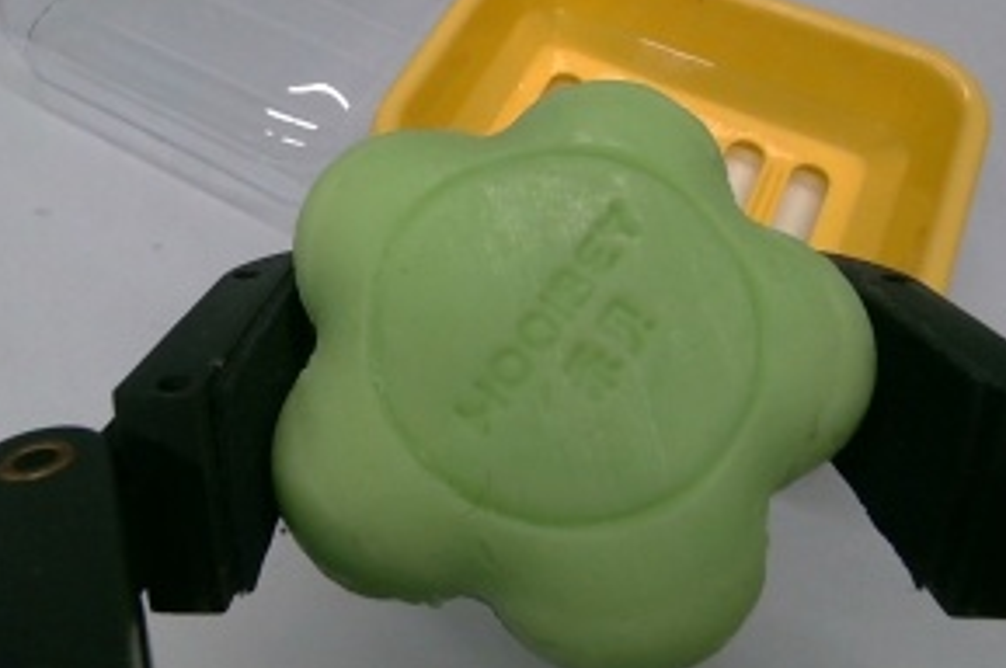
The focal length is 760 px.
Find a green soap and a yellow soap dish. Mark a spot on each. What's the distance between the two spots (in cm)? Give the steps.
Green soap: at (590, 370), depth ≈ 6.9 cm
Yellow soap dish: at (840, 109), depth ≈ 19.6 cm
Offset across the image ≈ 9.7 cm
Depth offset = 19.6 - 6.9 = 12.7 cm
Straight-line distance = sqrt(offset across the image^2 + depth offset^2) = sqrt(9.7^2 + 12.7^2) = 16.0 cm
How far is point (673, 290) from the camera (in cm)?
7.0
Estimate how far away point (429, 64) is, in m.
0.183
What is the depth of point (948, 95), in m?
0.176
